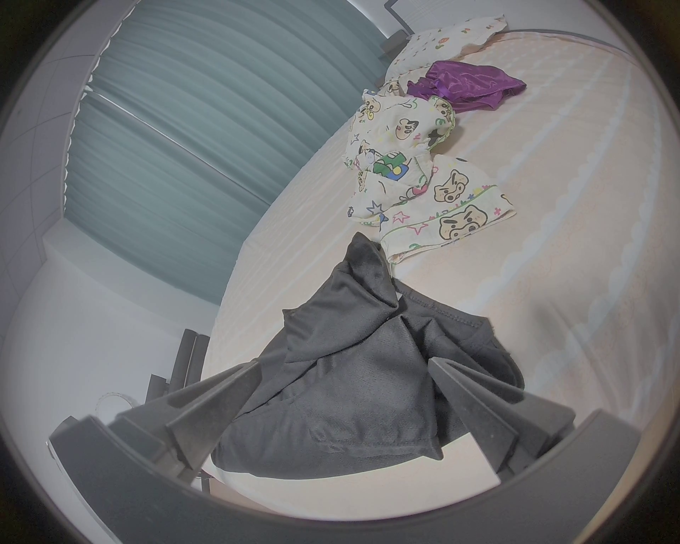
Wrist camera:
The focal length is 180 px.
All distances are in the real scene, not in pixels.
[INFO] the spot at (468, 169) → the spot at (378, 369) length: 24.1 centimetres
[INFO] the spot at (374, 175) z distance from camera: 23.4 centimetres
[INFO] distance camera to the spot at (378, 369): 14.3 centimetres
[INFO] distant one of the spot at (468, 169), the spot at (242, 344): The spot at (242, 344)
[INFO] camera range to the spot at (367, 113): 29.4 centimetres
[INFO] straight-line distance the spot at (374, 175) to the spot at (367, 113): 19.4 centimetres
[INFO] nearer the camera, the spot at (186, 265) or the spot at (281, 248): The spot at (281, 248)
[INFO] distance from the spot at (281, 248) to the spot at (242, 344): 30.0 centimetres
